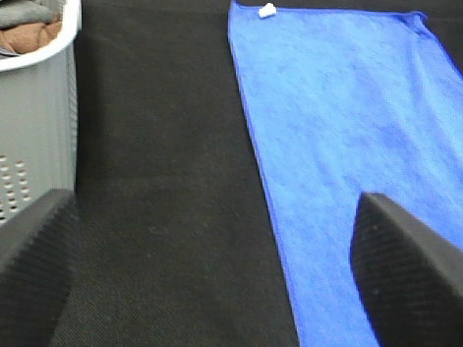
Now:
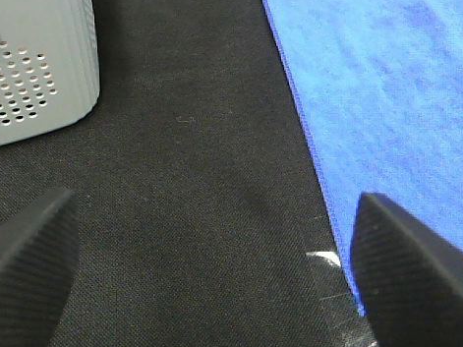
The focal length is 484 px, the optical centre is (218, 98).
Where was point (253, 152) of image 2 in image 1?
[225, 271]
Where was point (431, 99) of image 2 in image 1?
hidden
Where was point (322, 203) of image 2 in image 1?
[294, 333]
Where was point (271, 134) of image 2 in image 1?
[245, 251]
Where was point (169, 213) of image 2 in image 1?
[133, 337]
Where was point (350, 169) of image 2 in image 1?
[323, 296]
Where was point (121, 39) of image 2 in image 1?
[102, 141]
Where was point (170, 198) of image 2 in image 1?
[136, 319]
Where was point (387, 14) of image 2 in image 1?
[362, 133]
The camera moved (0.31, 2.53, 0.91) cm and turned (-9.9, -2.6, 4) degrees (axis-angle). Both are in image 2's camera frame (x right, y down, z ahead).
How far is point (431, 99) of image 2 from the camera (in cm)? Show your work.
In image 1: hidden, so can't triangulate
Estimated depth ≈ 47.5 cm
